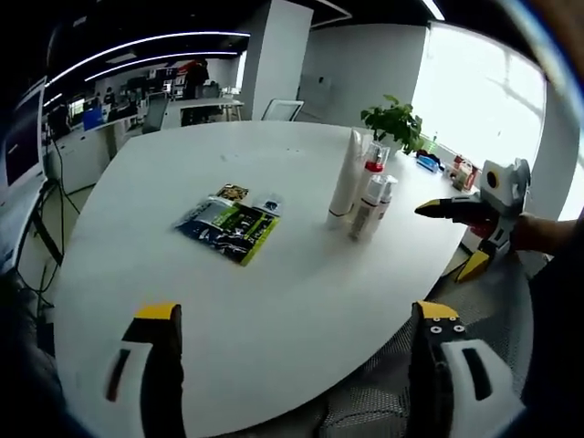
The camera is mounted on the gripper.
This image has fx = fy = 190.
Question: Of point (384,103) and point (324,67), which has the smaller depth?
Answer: Point (384,103), I think.

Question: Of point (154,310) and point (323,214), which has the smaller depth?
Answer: Point (154,310), I think.

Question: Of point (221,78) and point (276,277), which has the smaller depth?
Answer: Point (276,277), I think.

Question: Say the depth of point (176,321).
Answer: The camera is 3.2 inches from point (176,321).

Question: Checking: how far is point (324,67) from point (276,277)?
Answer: It's about 145.7 inches.

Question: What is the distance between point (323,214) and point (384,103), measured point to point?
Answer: The distance is about 104.1 inches.

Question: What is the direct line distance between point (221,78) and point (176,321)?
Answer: Around 233.3 inches, point to point.

